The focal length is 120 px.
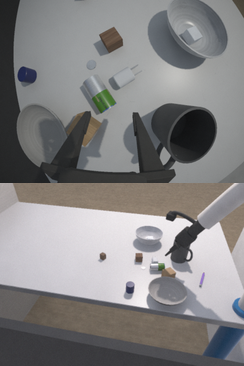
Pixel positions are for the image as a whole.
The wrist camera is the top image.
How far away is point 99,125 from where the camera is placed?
204mm

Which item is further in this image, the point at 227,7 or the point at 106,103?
the point at 227,7

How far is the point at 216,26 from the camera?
185mm

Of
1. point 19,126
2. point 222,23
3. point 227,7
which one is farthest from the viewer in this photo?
point 227,7

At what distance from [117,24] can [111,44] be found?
0.072m

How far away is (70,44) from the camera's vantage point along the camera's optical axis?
0.765ft

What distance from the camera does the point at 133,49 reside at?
227 millimetres

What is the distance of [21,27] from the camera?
9.66 inches

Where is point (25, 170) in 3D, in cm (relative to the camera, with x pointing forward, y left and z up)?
(35.3, 45.0, -36.6)

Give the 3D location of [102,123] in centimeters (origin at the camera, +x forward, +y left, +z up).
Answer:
(22.3, 3.6, -6.2)

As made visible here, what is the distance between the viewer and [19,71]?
0.197 metres

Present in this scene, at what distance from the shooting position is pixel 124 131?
22.1cm

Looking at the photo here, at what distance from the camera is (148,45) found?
0.226 metres

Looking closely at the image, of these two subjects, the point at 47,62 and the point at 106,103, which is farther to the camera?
the point at 47,62

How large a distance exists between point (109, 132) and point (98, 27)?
0.708ft

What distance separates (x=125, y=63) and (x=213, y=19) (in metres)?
0.231
